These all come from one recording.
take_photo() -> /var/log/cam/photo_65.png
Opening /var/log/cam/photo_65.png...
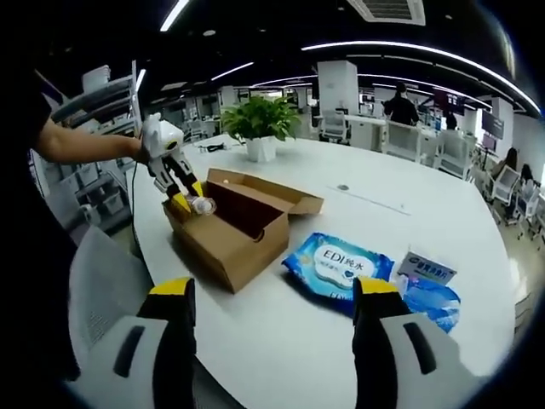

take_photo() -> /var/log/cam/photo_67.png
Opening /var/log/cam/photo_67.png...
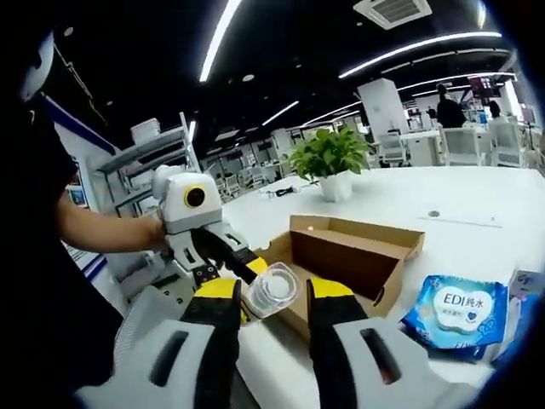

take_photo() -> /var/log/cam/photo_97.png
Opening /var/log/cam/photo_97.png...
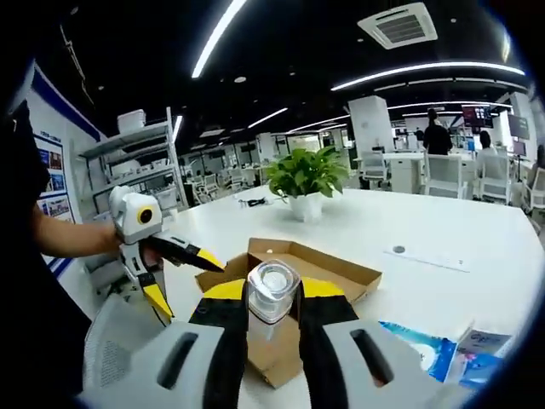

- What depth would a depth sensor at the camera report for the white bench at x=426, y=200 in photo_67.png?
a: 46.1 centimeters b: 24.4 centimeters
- a
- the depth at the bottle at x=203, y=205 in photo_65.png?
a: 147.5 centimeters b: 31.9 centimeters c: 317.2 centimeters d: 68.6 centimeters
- b
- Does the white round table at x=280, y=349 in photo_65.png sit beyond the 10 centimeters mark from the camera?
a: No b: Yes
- b
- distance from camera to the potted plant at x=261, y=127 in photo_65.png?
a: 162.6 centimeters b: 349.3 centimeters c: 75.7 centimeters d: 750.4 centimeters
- c
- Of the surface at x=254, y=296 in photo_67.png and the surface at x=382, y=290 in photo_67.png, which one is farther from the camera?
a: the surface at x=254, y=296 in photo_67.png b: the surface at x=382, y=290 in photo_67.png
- b
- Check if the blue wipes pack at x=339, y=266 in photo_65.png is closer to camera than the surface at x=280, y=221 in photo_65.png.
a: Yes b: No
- a
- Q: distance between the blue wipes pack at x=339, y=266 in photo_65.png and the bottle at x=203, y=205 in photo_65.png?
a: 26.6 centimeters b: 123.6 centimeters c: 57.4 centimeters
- a
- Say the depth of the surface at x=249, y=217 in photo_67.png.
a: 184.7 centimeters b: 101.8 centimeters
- b
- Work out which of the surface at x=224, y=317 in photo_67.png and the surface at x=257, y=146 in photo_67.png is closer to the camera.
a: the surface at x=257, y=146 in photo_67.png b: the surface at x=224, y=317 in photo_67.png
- b
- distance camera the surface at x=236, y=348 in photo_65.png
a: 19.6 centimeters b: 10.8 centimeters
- a
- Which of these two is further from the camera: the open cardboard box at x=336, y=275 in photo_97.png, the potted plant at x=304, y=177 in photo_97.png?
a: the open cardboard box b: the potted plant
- b
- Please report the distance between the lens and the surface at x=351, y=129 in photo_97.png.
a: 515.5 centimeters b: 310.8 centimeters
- a
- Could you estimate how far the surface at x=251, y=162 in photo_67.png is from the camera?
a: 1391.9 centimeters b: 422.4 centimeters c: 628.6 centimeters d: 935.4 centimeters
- c
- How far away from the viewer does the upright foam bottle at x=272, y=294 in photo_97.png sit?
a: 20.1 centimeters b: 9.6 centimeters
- b
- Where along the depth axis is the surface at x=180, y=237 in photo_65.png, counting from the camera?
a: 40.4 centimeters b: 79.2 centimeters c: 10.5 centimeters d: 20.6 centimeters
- a
